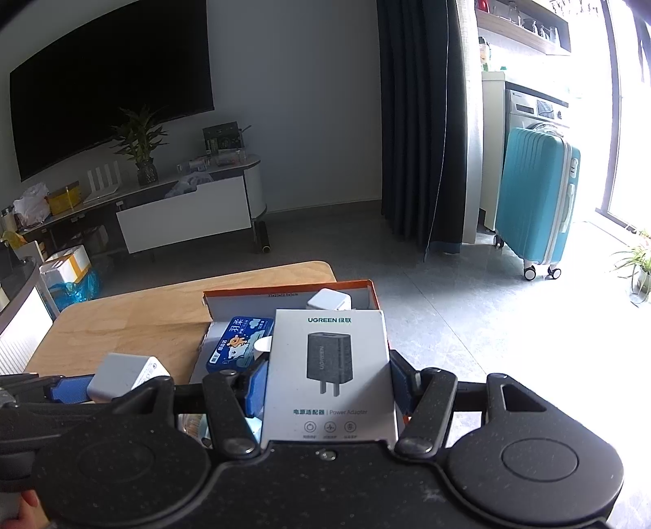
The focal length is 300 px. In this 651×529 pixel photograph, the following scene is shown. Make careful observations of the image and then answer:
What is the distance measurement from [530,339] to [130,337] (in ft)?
3.554

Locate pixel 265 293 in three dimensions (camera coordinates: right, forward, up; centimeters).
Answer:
(-8.1, 39.2, -1.0)

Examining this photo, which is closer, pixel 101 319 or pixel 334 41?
pixel 101 319

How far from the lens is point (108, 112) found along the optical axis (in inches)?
42.55

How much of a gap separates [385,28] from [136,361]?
1.661 metres

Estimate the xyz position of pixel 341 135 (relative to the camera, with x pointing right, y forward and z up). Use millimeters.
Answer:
(75, 1504, 811)

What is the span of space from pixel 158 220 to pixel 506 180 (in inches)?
62.52

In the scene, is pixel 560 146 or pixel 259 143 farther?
pixel 259 143

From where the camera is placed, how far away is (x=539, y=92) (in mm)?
1100

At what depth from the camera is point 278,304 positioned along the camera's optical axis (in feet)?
1.306

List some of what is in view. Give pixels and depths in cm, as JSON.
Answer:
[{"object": "white power adapter carton", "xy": [330, 374], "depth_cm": 11.8}]

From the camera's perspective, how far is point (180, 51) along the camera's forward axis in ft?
3.419

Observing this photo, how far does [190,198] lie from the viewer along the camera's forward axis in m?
1.120

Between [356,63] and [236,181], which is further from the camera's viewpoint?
[356,63]

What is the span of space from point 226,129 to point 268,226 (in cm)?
60.5

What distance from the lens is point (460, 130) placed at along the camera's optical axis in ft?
3.290

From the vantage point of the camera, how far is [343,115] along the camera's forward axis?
1440mm

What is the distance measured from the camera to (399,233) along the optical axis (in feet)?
4.772
